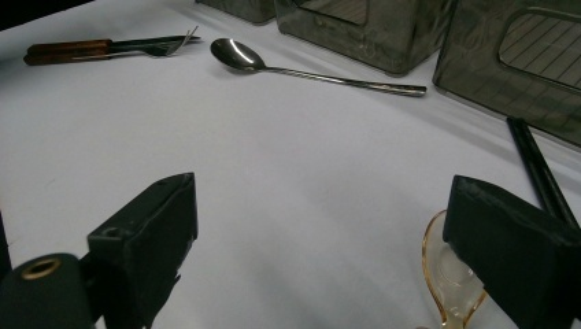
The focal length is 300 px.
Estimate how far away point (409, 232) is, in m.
0.14
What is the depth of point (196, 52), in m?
0.30
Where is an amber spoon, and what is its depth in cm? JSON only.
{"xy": [448, 274], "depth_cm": 13.0}
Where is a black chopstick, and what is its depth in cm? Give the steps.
Location: (535, 165)
Endpoints: (530, 179), (550, 169)
Apparent size = sqrt((550 - 530)**2 + (179 - 169)**2) = 22 px
Actual size ~ 1.2 cm
Distance from the camera = focal length * actual size / apparent size = 300 * 1.2 / 22 = 16.4 cm
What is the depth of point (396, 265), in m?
0.14
